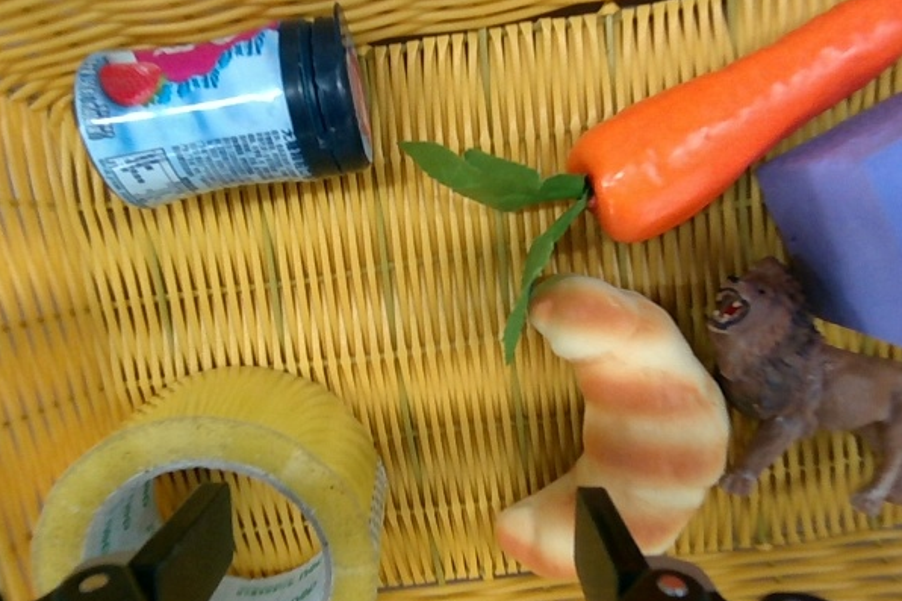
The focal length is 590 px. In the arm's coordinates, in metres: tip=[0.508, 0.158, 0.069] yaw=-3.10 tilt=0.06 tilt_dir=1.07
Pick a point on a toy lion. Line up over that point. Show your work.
Toy lion: pixel (808, 376)
Spot straight below the gripper: (423, 408)
Error right in the image ≈ 0.131 m
Error up in the image ≈ 0.023 m
Image right, in the arm's axes = (cos(yaw), sin(yaw)) = (cos(-3.10), sin(-3.10)) = (-0.999, -0.042)
Image up, in the arm's axes = (-sin(yaw), cos(yaw)) = (0.042, -0.999)
Move = error right × image right + error up × image up = 0.131 × (-0.999, -0.042) + 0.023 × (0.042, -0.999) = (-0.130, -0.028) m
New position = tip + move = (0.508, 0.158) + (-0.130, -0.028) = (0.378, 0.130) m
Distance to move = √((-0.130)² + (-0.028)²) = 0.133 m
Lined up already (within 0.02 m)? 0.133 ≥ 0.02, so no
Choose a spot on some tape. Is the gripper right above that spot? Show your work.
Tape: pixel (356, 482)
Spot straight below the gripper: (423, 408)
Error right in the image ≈ -0.021 m
Error up in the image ≈ -0.012 m
Image right, in the arm's axes = (cos(yaw), sin(yaw)) = (cos(-3.10), sin(-3.10)) = (-0.999, -0.042)
Image up, in the arm's axes = (-sin(yaw), cos(yaw)) = (0.042, -0.999)
Move = error right × image right + error up × image up = -0.021 × (-0.999, -0.042) + (-0.012) × (0.042, -0.999) = (0.020, 0.013) m
New position = tip + move = (0.508, 0.158) + (0.020, 0.013) = (0.528, 0.171) m
Distance to move = √(0.020² + 0.013²) = 0.024 m
Lined up (within 0.02 m)? 0.024 ≥ 0.02, so no
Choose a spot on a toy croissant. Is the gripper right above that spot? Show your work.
Toy croissant: pixel (634, 429)
Spot straight below the gripper: (423, 408)
Error right in the image ≈ 0.072 m
Error up in the image ≈ 0.007 m (as if seen from straight overhead; perspective puts the point's pixel below the landing spot)
Image right, in the arm's axes = (cos(yaw), sin(yaw)) = (cos(-3.10), sin(-3.10)) = (-0.999, -0.042)
Image up, in the arm's axes = (-sin(yaw), cos(yaw)) = (0.042, -0.999)
Move = error right × image right + error up × image up = 0.072 × (-0.999, -0.042) + 0.007 × (0.042, -0.999) = (-0.072, -0.010) m
New position = tip + move = (0.508, 0.158) + (-0.072, -0.010) = (0.436, 0.148) m
Distance to move = √((-0.072)² + (-0.010)²) = 0.073 m
Lined up (within 0.02 m)? 0.073 ≥ 0.02, so no
